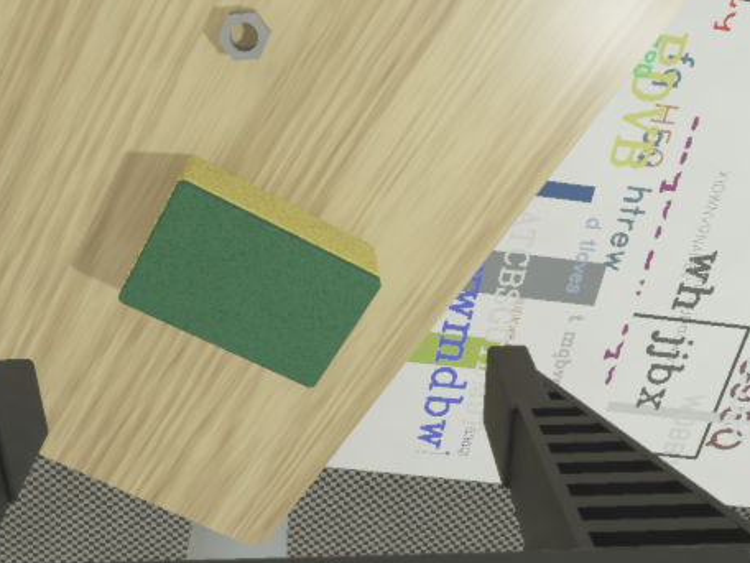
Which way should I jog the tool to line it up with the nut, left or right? Left.
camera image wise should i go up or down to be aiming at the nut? Up.
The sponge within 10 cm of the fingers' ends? No.
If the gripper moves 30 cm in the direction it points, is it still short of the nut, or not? No.
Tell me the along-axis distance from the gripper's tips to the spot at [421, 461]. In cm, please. 20.6 cm.
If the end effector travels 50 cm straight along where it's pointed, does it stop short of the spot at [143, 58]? No.
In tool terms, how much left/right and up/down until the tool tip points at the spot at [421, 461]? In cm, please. 6.7 cm to the right, then 20.2 cm down.
